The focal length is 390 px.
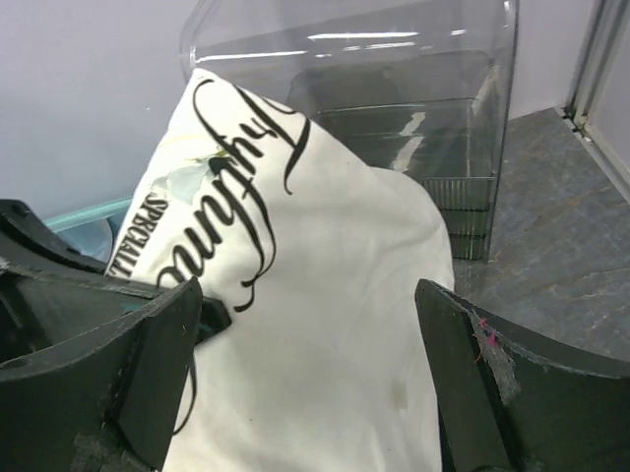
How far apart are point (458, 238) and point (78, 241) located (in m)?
0.56

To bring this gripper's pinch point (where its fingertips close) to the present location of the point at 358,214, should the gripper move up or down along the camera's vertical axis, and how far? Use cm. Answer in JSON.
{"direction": "up", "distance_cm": 3.1}

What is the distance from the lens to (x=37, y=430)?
61 millimetres

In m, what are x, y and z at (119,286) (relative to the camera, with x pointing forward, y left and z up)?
(0.153, 0.077, -0.020)

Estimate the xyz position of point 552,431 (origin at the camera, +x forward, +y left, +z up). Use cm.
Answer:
(6.6, -4.1, -3.4)

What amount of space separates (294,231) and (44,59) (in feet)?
1.52

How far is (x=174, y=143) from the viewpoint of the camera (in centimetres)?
17.4

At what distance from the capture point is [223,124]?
175mm

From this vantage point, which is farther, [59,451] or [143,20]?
[143,20]

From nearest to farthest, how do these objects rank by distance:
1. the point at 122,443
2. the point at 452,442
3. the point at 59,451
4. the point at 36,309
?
the point at 59,451
the point at 122,443
the point at 452,442
the point at 36,309

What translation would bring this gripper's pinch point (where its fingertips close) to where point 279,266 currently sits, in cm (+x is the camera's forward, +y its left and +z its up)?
(1.9, 1.3, 0.8)

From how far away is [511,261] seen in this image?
18.03 inches

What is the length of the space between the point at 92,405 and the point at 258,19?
331 millimetres

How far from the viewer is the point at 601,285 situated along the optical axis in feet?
1.36

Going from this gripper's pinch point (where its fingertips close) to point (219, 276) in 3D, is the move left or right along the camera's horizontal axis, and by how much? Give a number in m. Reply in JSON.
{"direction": "left", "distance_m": 0.037}

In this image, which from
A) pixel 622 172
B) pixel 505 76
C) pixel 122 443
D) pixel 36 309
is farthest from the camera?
pixel 622 172

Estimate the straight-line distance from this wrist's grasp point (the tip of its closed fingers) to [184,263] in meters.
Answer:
0.05

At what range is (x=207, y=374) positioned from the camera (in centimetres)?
15.8

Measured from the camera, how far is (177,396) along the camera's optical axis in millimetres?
123

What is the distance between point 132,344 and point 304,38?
0.904 feet

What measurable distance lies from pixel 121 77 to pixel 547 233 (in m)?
0.56

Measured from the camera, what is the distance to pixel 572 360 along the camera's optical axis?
7.3 centimetres

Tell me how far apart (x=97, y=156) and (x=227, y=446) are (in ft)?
1.80

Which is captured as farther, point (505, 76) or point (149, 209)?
point (505, 76)

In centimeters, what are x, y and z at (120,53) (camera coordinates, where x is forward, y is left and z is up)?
(45.3, 22.9, 21.8)

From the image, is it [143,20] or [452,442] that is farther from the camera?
[143,20]

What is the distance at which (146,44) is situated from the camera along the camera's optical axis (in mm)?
447
